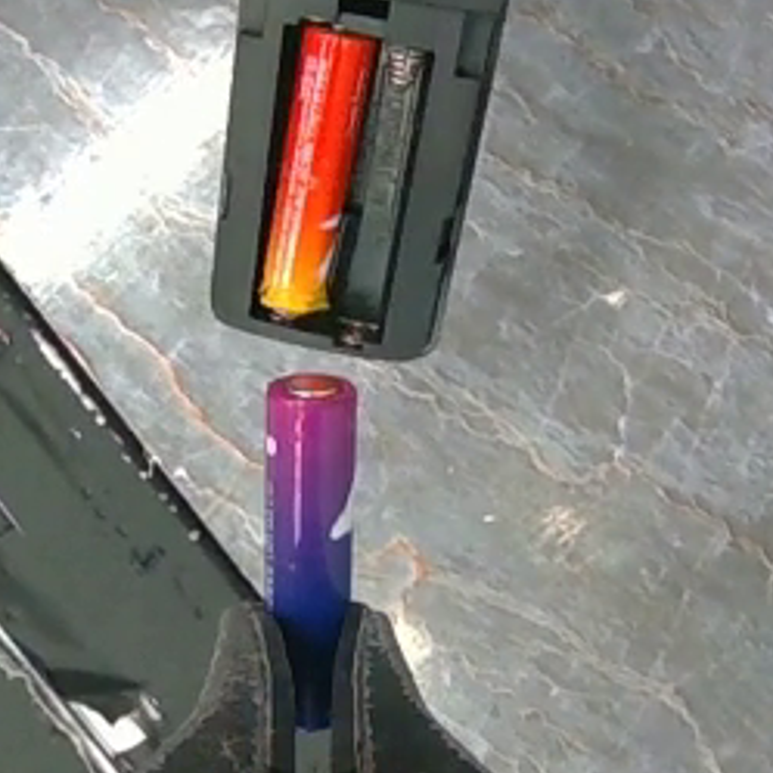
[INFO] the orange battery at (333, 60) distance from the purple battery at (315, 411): 6 cm
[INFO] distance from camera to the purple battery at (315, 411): 13 cm
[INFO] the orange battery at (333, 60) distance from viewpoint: 17 cm
